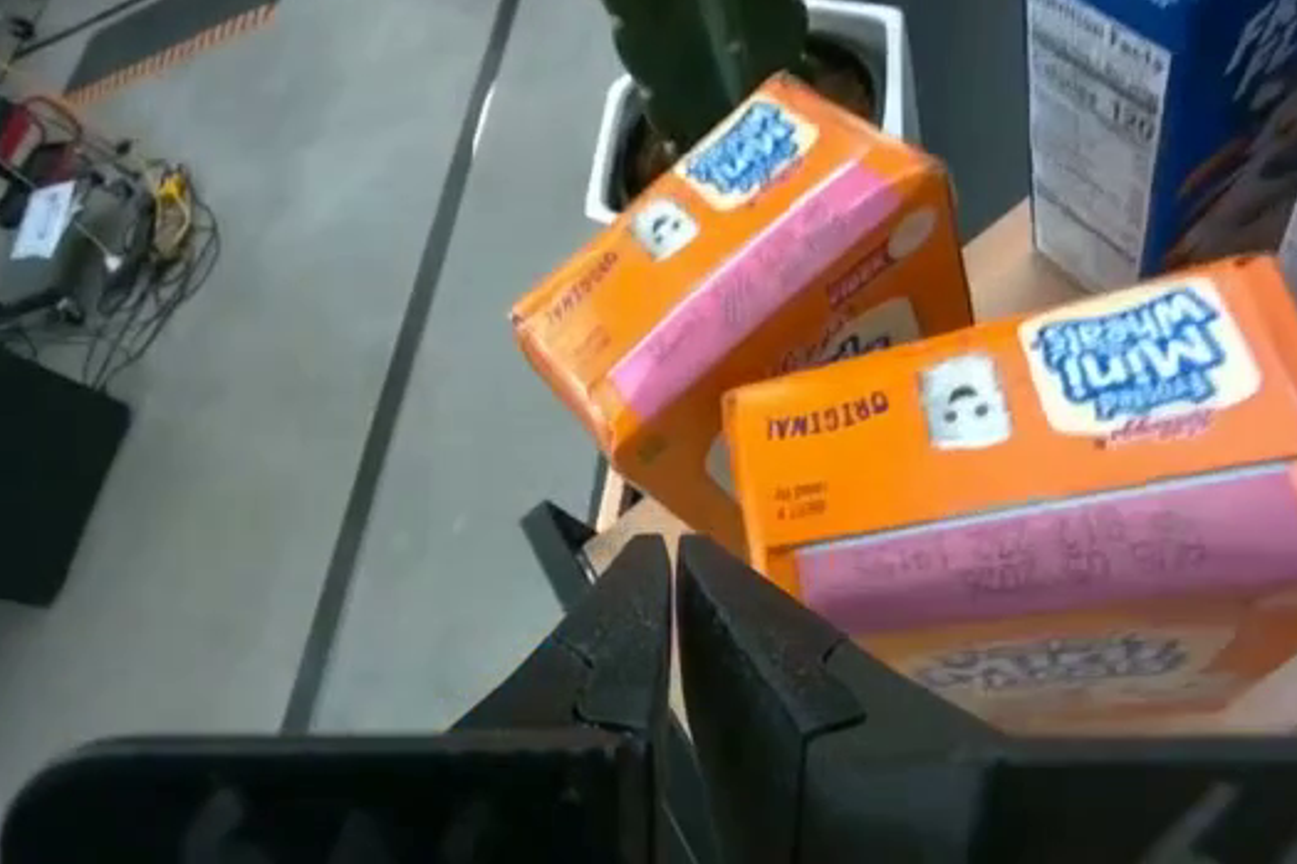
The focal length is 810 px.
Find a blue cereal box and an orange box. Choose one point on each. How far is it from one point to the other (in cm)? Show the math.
Blue cereal box: at (1181, 63), depth: about 13.4 cm
Orange box: at (775, 263), depth: about 12.8 cm
Offset across the image: about 7.9 cm
Depth offset = 13.4 - 12.8 = 0.6 cm
Distance = sqrt(offset across the image^2 + depth offset^2) = sqrt(7.9^2 + 0.6^2) = 7.9 cm
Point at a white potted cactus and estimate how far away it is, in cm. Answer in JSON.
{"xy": [709, 28], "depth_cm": 25.5}
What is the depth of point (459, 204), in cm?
195.5
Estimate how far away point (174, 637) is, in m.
1.826
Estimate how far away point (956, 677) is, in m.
0.122
